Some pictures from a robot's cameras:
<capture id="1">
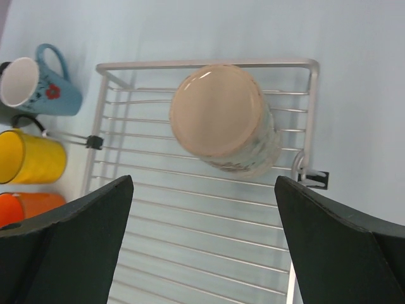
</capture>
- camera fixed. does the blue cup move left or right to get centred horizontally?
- Right
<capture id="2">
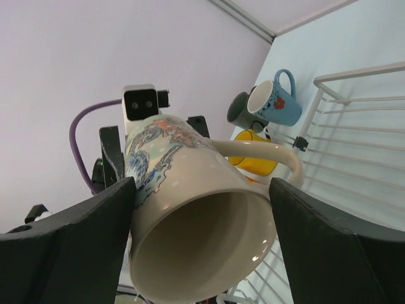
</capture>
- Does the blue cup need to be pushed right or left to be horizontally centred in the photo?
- Left
